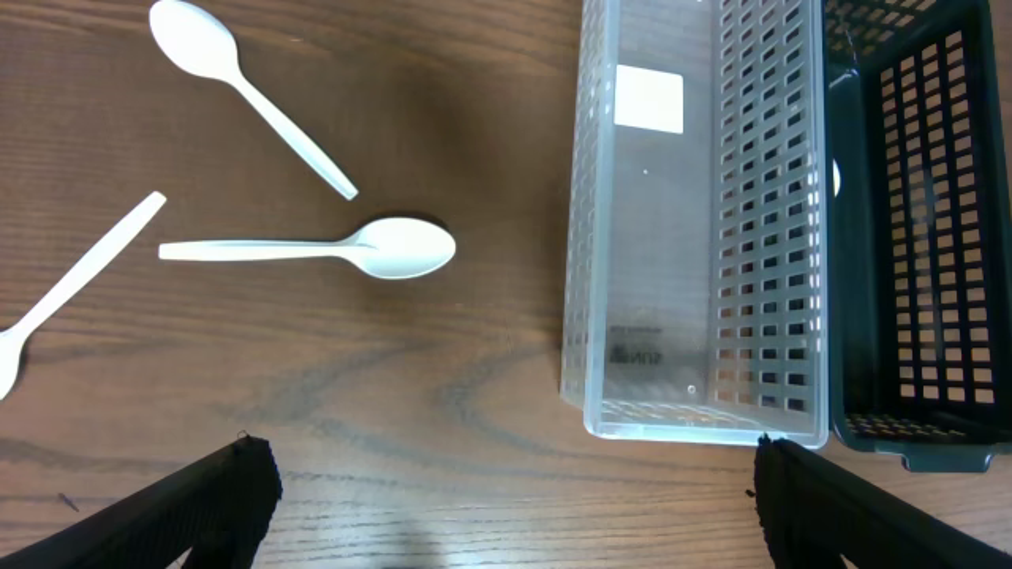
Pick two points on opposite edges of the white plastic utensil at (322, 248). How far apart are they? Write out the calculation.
Real span: about 16.8 cm
Edges: (160, 248), (454, 248)
Apparent span = 454 - 160 = 294 px
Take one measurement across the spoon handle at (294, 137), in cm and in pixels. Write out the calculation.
Real span: about 10.0 cm
Edges: (237, 79), (354, 197)
Apparent span = sqrt((354 - 237)^2 + (197 - 79)^2) = 166 px
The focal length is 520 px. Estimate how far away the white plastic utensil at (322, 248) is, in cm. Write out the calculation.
Distance from the camera = focal length * real span / apparent span = 520 * 16.8 / 294 = 29.7 cm
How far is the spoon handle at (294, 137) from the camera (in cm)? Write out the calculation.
Distance from the camera = focal length * real span / apparent span = 520 * 10.0 / 166 = 31.3 cm
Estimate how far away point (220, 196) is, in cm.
30.1
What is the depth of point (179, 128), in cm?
30.1
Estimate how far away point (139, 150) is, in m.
0.295
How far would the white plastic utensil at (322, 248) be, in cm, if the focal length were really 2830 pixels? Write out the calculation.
Distance from the camera = focal length * real span / apparent span = 2830 * 16.8 / 294 = 161.7 cm
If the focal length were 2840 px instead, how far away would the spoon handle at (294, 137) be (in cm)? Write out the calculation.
Distance from the camera = focal length * real span / apparent span = 2840 * 10.0 / 166 = 171.1 cm
